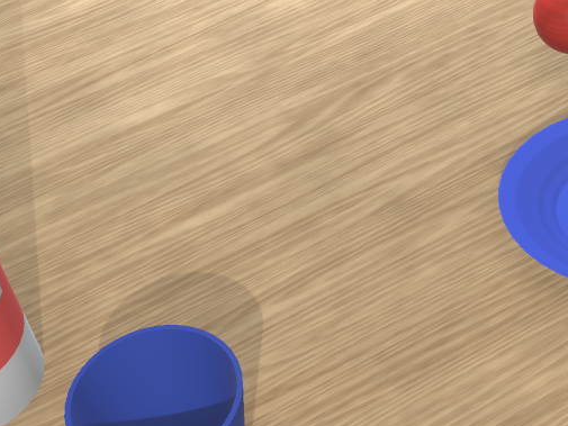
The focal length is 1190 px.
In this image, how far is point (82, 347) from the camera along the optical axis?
74.0cm

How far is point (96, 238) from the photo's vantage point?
810mm

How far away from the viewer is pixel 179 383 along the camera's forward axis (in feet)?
2.126

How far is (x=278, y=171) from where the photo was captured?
82.8cm

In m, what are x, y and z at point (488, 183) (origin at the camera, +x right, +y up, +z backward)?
(0.135, 0.019, -0.785)

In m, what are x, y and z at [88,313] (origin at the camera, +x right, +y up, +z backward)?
(-0.125, -0.064, -0.761)

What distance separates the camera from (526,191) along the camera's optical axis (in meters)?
0.755

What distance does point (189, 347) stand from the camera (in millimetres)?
631

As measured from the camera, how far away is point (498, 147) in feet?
2.651

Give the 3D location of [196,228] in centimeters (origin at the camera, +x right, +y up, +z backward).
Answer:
(-5.9, -1.1, -80.0)

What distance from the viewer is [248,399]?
689 millimetres

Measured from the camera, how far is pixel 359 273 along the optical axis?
0.746 meters
